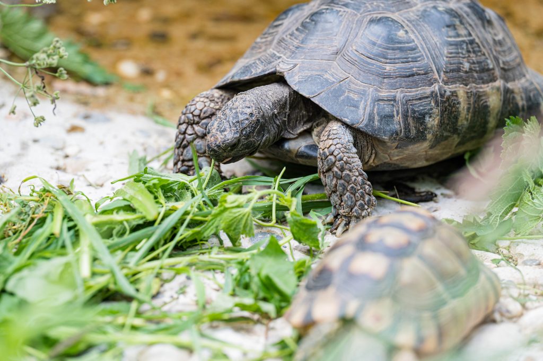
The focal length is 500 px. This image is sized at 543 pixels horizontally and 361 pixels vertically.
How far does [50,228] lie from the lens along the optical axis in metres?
2.25

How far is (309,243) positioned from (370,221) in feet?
1.46

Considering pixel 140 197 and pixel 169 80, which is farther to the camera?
pixel 169 80

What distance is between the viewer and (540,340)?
1.86m

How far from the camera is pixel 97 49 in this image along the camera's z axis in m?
6.45

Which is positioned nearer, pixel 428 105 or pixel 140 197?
pixel 140 197

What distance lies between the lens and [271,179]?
2992 millimetres

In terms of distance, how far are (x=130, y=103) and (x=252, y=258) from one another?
3345 millimetres

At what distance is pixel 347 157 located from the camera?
2828 mm

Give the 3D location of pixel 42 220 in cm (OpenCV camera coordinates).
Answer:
(-110, 19, 241)

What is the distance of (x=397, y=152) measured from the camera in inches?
126

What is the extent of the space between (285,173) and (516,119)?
58.9 inches

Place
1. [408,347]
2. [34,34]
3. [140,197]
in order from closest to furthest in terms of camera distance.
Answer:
1. [408,347]
2. [140,197]
3. [34,34]

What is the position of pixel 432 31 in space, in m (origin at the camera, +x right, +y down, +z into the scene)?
(1.08, -1.00, 3.35)

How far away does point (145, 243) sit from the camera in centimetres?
224

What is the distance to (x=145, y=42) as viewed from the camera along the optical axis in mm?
6766

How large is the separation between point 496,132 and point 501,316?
78.0 inches

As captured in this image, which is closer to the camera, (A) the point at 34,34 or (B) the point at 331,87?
(B) the point at 331,87

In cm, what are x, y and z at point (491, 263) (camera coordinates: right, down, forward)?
(109, 41, 247)

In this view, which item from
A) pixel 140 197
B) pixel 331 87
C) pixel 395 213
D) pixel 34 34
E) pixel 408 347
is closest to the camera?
pixel 408 347

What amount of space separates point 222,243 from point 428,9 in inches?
87.2

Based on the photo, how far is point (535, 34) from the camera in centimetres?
683

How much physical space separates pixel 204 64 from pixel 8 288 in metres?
4.73
